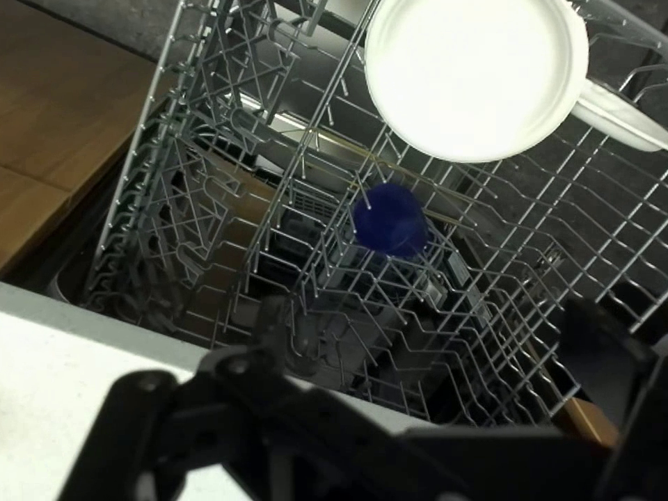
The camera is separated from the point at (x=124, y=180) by 41.9 cm.
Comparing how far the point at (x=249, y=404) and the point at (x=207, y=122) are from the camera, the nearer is the point at (x=249, y=404).
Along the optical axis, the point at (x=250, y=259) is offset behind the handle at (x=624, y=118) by 16.3 cm.
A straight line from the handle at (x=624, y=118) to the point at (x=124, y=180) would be 43.0 cm long.
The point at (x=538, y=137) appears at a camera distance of 44.1 cm.
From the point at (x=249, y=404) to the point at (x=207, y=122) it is 38.1 cm.
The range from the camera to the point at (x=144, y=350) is 35.2 cm.
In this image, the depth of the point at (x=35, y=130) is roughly 56.8 cm.
